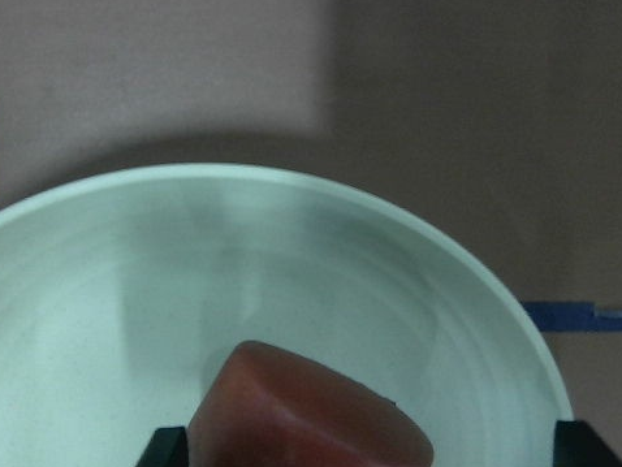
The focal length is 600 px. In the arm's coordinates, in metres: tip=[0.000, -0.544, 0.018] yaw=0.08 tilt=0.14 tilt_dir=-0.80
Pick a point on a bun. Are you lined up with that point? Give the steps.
Bun: at (310, 449)
Going straight down, the gripper lands at: (366, 441)
Error right in the picture ~ -0.015 m
Error up in the picture ~ 0.011 m
Picture right, in the arm's axes = (cos(yaw), sin(yaw)) = (cos(0.08), sin(0.08)) = (0.997, 0.080)
Picture up, in the arm's axes = (-sin(yaw), cos(yaw)) = (-0.080, 0.997)
Move = error right * picture right + error up * picture up = -0.015 * (0.997, 0.080) + 0.011 * (-0.080, 0.997) = (-0.016, 0.010) m
New position = tip + move = (0.000, -0.544) + (-0.016, 0.010) = (-0.016, -0.534) m
Distance to move = sqrt((-0.016)**2 + 0.010**2) = 0.019 m
Lined up (within 0.02 m)? 0.019 < 0.02, so yes
